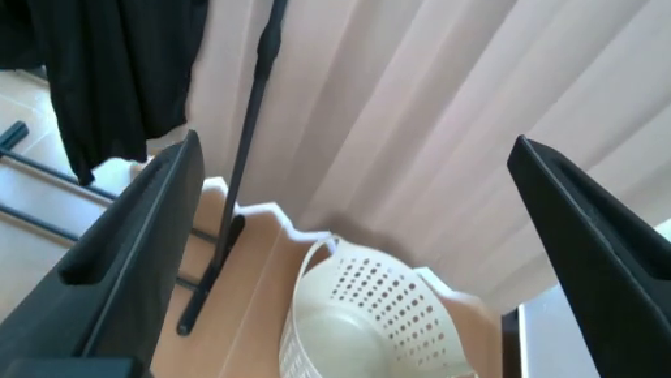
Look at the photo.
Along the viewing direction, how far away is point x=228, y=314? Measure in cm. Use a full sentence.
The distance between the camera and point x=228, y=314 comes out to 113.8 centimeters.
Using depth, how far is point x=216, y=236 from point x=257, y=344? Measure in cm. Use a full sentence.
The estimated distance from point x=257, y=344 to point x=216, y=236 is 33.1 centimeters.
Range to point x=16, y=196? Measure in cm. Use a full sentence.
The camera depth at point x=16, y=196 is 110.3 centimeters.
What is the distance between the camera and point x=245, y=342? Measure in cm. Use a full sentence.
Measured from the camera, point x=245, y=342 is 111.8 centimeters away.
